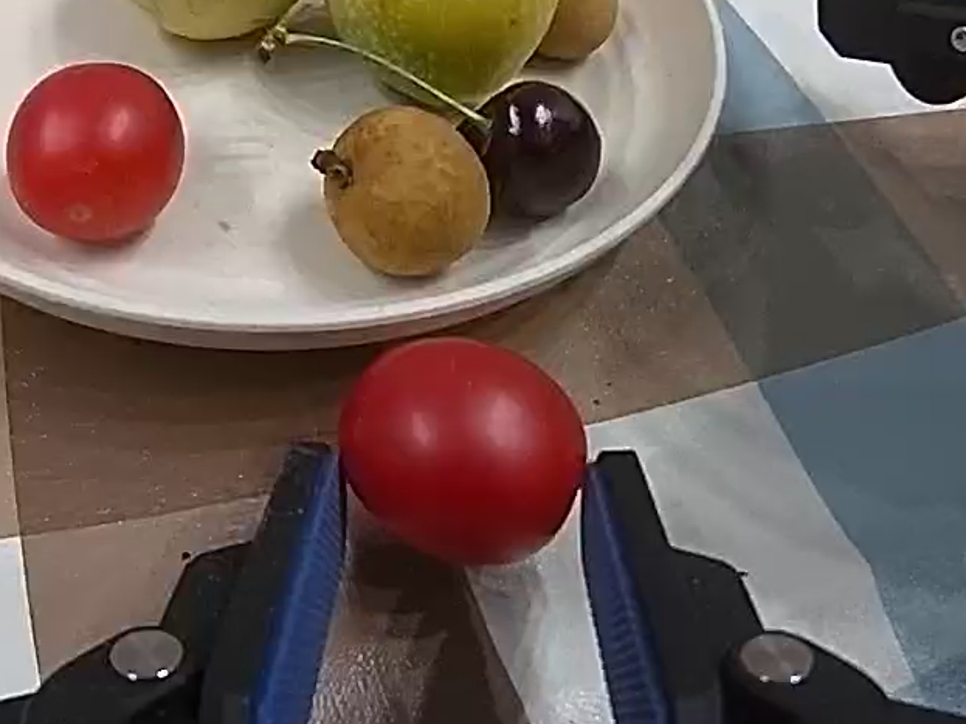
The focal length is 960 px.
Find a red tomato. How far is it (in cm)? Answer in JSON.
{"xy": [464, 448], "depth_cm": 11.8}
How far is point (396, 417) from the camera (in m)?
0.120
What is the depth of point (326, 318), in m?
0.138
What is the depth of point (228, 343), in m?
0.140
